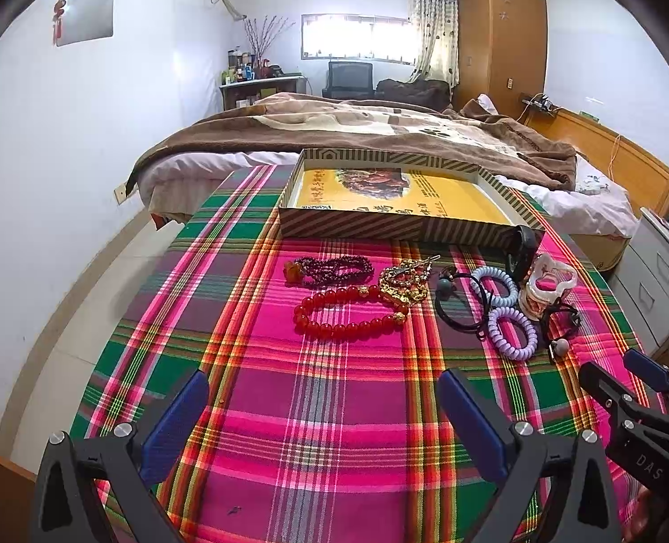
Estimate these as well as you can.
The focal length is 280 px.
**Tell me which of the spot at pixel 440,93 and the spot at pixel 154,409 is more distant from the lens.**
the spot at pixel 440,93

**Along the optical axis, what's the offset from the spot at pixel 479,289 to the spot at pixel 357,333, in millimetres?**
about -31 mm

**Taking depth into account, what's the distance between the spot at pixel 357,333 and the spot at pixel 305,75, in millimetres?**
about 2902 mm

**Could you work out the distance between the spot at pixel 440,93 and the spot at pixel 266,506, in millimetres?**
about 2830 mm

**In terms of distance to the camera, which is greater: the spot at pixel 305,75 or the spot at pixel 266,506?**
the spot at pixel 305,75

